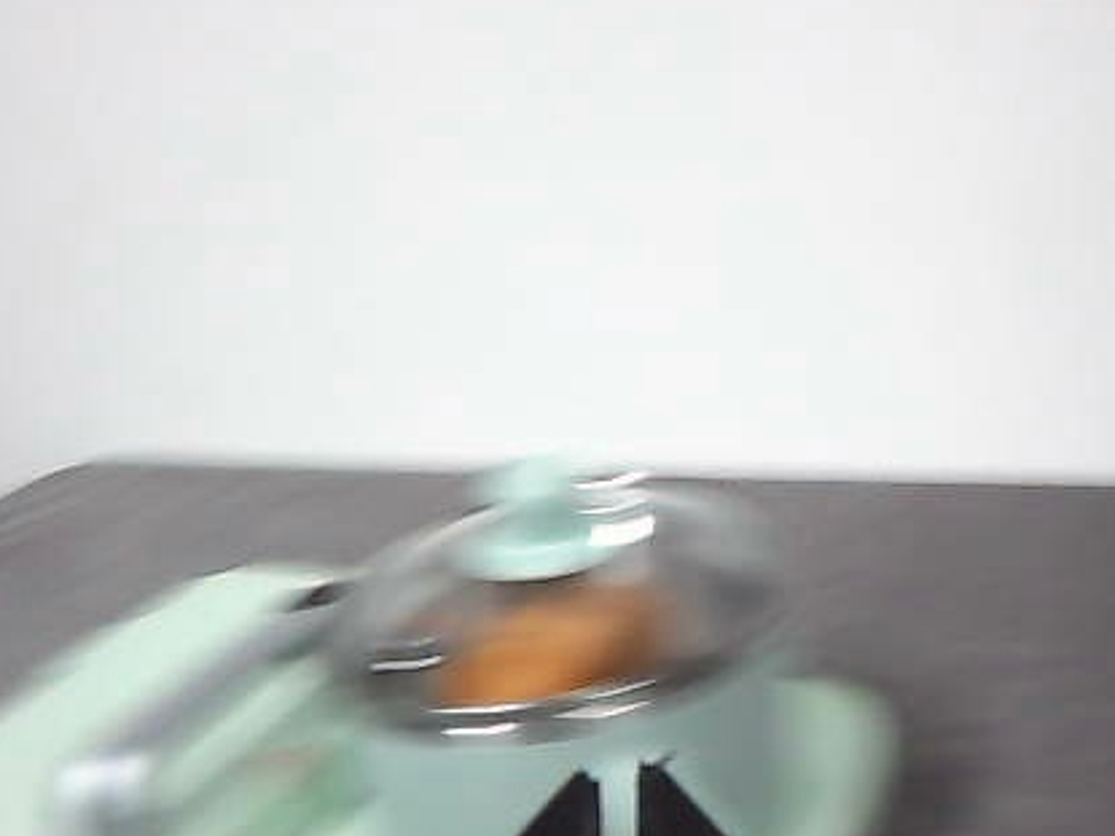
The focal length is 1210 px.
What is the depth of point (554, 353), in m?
0.868
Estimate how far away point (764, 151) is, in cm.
74.2
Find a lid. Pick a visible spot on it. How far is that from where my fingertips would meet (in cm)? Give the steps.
Where the fingertips would meet: pixel (622, 811), depth ≈ 12.3 cm
Lid: pixel (587, 590), depth ≈ 40.2 cm
Forward = object depth − fingertip depth = 40.2 − 12.3 = 27.9 cm
Right of the fingertips ≈ -1.0 cm
Down from the fingertips ≈ -0.6 cm
Total distance = √(forward² + right² + down²) = √(27.9² + (-1.0)² + (-0.6)²) = 27.9 cm
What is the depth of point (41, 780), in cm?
46.2
